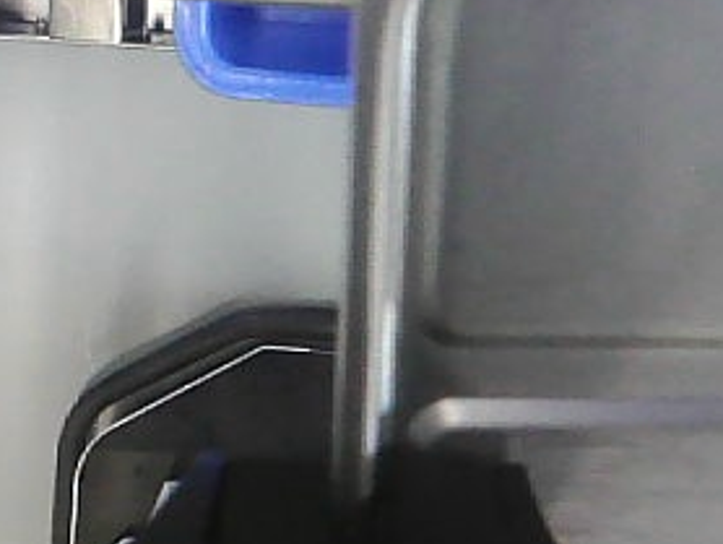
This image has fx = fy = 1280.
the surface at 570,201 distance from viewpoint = 124 millimeters
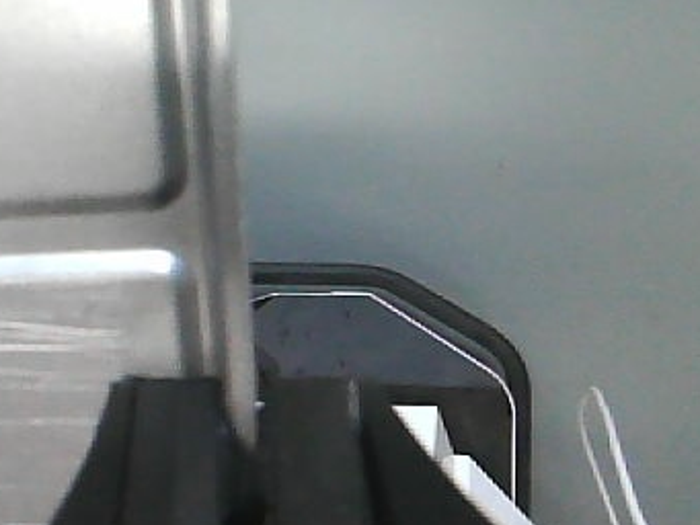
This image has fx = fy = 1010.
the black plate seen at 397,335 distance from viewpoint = 838 millimeters
